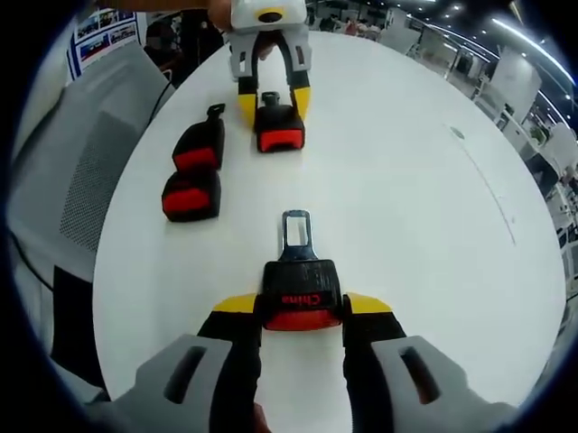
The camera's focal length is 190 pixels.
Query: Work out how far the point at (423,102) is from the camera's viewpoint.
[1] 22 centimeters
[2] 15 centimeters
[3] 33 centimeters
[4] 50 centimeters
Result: [3] 33 centimeters
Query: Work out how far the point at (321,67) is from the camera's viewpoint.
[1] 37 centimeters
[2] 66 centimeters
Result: [1] 37 centimeters
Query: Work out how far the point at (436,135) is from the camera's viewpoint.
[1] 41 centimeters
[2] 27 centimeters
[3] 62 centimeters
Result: [2] 27 centimeters
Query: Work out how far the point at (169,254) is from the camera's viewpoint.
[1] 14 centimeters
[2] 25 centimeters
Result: [1] 14 centimeters
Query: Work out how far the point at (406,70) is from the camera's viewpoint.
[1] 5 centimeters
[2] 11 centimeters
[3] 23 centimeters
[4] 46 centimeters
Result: [4] 46 centimeters
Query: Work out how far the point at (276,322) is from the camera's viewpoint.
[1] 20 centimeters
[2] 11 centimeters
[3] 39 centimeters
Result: [2] 11 centimeters
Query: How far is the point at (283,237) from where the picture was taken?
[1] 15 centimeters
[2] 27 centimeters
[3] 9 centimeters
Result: [1] 15 centimeters
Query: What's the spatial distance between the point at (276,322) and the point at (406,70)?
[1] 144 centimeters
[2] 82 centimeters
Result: [2] 82 centimeters
